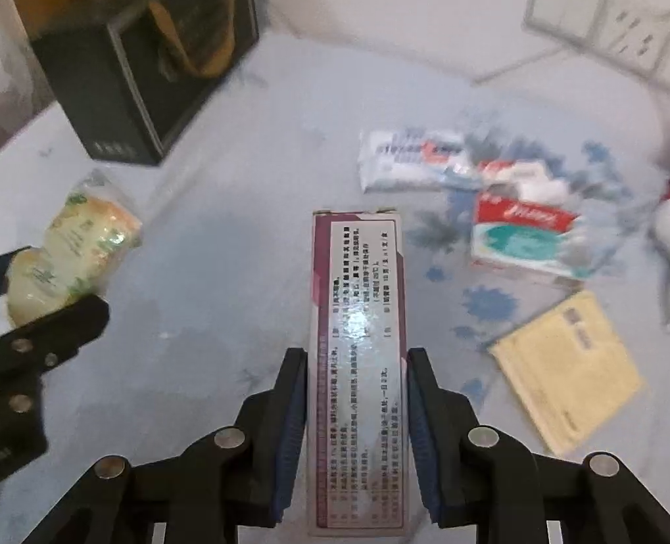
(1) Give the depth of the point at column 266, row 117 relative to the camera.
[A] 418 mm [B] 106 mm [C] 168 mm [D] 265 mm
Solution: [A] 418 mm
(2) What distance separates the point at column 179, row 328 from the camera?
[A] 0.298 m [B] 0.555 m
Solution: [A] 0.298 m
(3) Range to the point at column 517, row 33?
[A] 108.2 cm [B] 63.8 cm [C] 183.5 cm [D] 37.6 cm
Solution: [D] 37.6 cm
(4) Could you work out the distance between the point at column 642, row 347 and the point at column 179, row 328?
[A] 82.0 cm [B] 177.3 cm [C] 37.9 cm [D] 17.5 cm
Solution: [C] 37.9 cm
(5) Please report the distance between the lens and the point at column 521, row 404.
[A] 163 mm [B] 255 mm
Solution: [B] 255 mm
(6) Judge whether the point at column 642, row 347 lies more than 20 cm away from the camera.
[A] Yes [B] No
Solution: [A] Yes
